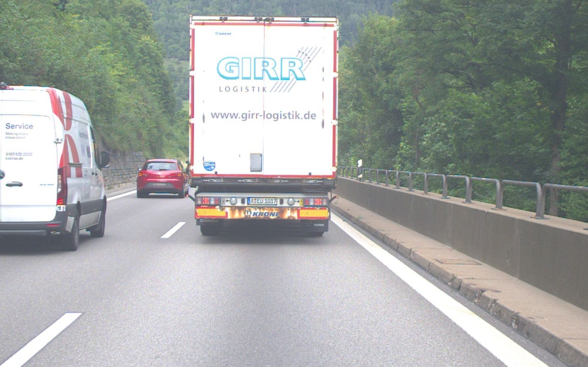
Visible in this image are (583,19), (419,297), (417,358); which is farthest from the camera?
(583,19)

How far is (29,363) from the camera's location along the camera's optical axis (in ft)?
30.9

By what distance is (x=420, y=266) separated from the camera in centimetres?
1829

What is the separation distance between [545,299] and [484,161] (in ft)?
133

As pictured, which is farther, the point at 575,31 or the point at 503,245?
the point at 575,31

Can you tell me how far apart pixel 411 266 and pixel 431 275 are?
1336 mm

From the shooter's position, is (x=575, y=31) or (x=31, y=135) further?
(x=575, y=31)

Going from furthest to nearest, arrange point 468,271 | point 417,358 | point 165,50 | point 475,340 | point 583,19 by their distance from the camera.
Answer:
1. point 583,19
2. point 165,50
3. point 468,271
4. point 475,340
5. point 417,358

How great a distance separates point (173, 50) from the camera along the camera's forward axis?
21454 millimetres

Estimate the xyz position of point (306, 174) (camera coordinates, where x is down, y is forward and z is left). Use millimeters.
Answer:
(-156, 21557, -212)

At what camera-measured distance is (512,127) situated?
44580 mm

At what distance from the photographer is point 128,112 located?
2449 inches

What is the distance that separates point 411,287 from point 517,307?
3.25 metres

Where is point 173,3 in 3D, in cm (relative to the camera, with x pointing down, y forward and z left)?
(-295, 2124, 197)

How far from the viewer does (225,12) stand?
70.4 feet

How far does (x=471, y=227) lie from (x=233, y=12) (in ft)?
17.8

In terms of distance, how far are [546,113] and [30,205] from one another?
97.7ft

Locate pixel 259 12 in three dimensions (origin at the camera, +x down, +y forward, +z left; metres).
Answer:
(-2.82, 21.48, 0.57)

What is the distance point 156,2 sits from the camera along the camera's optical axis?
21.1m

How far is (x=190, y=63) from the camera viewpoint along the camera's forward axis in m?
21.5

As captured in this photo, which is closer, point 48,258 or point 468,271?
point 468,271

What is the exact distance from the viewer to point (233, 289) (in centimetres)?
1495

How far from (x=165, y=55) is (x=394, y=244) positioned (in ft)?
17.1
